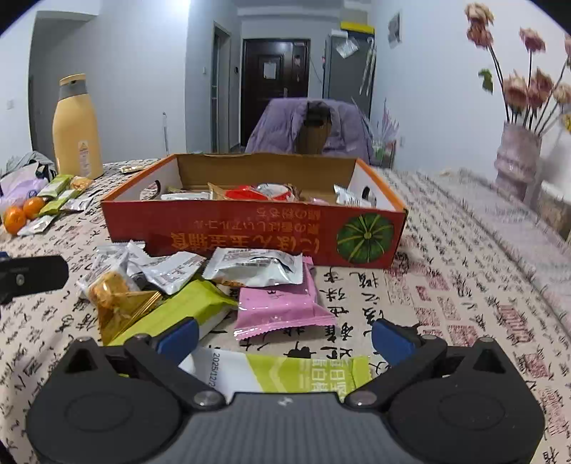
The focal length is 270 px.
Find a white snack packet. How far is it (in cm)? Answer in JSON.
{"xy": [231, 266], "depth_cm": 20.7}
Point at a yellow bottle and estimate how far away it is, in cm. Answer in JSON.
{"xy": [76, 139], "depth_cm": 46.1}
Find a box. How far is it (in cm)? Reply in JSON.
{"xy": [338, 236], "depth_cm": 25.3}
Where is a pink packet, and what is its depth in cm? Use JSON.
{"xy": [278, 306], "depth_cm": 19.4}
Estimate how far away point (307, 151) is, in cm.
118.2
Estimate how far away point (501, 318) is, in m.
0.208
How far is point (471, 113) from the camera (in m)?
0.801
